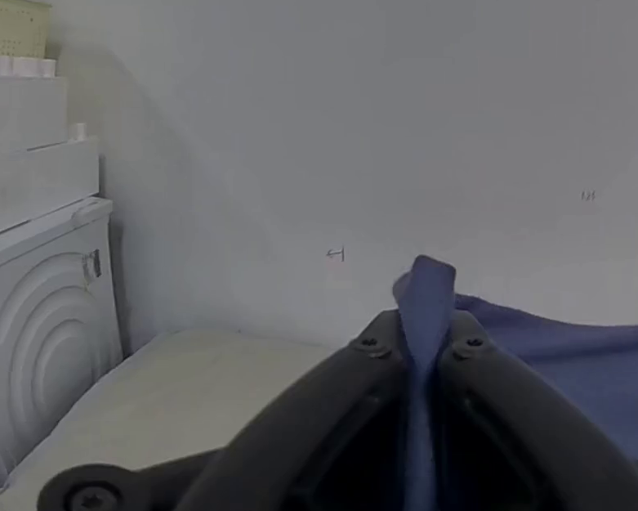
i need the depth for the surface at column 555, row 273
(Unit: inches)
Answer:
44.8
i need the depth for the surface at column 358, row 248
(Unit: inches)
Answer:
47.3
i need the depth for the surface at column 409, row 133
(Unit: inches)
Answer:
42.8
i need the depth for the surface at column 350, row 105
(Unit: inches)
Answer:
42.9
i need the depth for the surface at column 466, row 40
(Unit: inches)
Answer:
38.9
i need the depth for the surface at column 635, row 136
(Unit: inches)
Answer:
38.9
